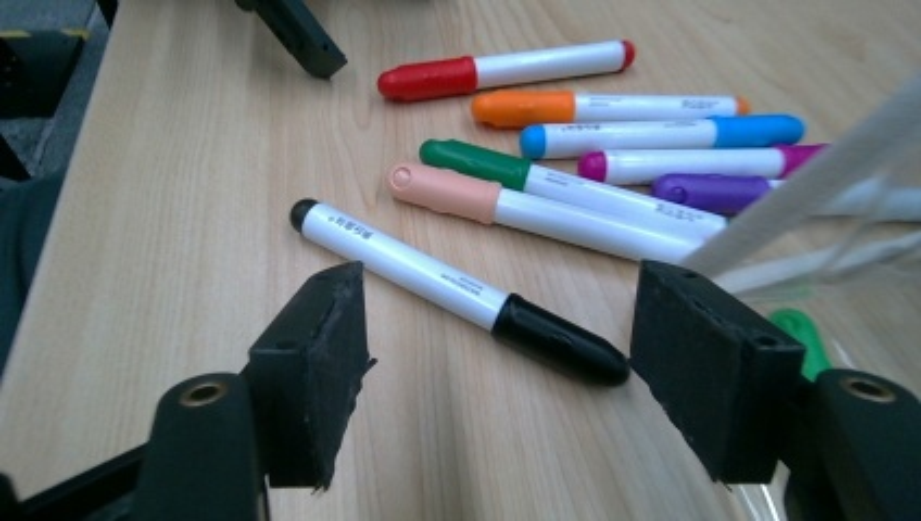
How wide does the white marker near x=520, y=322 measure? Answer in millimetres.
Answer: 15 millimetres
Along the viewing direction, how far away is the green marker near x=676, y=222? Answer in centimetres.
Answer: 18.5 centimetres
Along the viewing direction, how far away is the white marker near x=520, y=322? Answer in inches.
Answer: 6.3 inches
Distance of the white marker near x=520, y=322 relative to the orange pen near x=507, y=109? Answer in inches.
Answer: 4.2 inches
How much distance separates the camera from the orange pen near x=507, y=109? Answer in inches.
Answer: 8.5 inches
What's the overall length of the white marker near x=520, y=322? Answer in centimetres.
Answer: 13.6 centimetres
